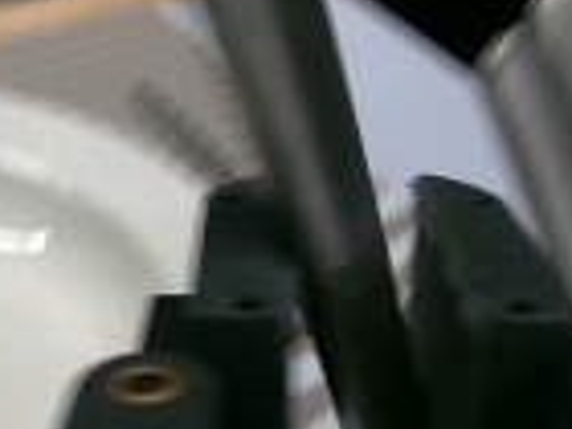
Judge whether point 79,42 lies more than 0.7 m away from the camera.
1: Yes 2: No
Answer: 2: No
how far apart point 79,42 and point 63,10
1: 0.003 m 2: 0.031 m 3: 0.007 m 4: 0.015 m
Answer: 2: 0.031 m
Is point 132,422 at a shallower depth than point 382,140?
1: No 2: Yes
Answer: 2: Yes
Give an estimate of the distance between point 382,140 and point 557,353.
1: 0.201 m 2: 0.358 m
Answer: 2: 0.358 m
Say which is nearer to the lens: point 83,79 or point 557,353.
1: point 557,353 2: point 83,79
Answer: 1: point 557,353
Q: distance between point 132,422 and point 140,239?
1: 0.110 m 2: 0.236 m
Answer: 2: 0.236 m
